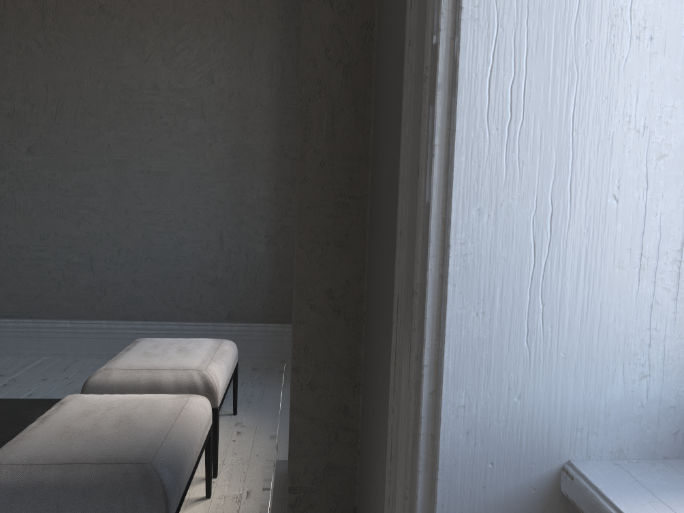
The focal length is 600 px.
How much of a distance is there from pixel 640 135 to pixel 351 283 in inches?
39.4

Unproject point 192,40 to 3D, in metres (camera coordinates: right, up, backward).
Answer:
(-1.10, 1.59, -4.49)

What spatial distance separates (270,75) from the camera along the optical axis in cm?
455

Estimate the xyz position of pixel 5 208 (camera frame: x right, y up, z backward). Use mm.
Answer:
(-2443, 352, -4514)

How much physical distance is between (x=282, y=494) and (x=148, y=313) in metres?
3.00

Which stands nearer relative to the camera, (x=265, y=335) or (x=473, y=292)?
(x=473, y=292)

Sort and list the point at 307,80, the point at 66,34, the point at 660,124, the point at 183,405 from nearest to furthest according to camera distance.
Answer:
the point at 660,124, the point at 307,80, the point at 183,405, the point at 66,34

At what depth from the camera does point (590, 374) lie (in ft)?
2.48

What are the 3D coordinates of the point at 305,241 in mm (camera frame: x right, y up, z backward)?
(-98, 40, -1631)

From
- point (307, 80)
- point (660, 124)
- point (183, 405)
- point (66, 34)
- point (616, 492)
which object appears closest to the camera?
point (616, 492)

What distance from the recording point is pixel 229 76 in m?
4.53

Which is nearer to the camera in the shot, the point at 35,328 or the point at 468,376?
the point at 468,376

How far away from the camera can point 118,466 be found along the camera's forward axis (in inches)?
68.7

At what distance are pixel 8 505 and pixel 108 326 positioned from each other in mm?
3060

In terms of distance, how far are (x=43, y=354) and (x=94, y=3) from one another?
2590mm

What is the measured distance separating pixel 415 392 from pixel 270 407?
9.75ft

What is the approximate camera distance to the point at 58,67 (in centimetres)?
445

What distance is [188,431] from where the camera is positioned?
208 centimetres

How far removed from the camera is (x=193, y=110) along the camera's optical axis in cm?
454

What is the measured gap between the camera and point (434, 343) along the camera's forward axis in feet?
2.48

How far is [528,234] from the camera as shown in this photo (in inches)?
28.9

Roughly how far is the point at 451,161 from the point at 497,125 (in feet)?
0.23
